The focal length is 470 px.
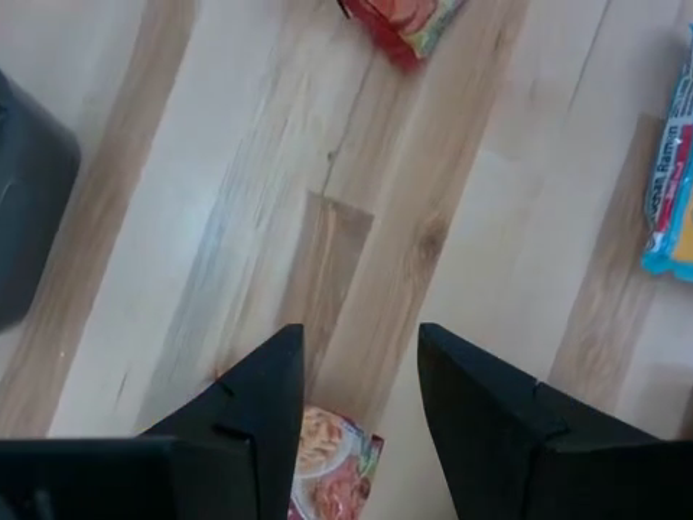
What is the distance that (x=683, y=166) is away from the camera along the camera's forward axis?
0.272 metres

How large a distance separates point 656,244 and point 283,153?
21.4 cm

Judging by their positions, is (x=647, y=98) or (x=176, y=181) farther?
(x=647, y=98)

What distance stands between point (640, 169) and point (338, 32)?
19.7 centimetres

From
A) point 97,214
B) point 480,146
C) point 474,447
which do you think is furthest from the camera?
point 480,146

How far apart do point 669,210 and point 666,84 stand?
83 millimetres

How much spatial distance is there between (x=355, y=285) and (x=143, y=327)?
0.397ft

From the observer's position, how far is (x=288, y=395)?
78mm

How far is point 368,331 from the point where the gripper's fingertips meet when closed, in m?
0.161

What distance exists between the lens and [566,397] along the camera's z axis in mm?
72

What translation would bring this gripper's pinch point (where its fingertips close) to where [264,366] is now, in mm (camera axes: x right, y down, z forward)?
(-17, -2, -29)

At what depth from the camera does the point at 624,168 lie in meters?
0.290

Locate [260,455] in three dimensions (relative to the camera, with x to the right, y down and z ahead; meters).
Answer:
(-0.012, 0.026, 0.061)

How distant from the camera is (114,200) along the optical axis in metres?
0.251

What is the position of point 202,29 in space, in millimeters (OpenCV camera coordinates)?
(-81, -129, 257)

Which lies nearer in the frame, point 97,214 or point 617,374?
point 97,214

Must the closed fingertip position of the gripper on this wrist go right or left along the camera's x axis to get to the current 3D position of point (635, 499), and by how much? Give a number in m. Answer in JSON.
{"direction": "right", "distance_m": 0.024}

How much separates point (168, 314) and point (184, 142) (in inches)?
3.79

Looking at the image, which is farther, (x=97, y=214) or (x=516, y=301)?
(x=516, y=301)

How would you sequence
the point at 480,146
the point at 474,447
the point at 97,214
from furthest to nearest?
1. the point at 480,146
2. the point at 97,214
3. the point at 474,447

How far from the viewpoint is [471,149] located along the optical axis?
0.277m

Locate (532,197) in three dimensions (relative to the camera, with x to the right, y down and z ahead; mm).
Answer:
(108, -37, 282)

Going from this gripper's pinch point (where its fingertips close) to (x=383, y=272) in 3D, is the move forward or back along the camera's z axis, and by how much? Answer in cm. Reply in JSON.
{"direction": "forward", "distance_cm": 16.1}

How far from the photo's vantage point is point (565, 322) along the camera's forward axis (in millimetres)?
285

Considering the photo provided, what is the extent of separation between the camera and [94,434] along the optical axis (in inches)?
9.79

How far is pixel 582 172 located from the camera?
28.6 centimetres

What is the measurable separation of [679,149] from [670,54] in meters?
0.065
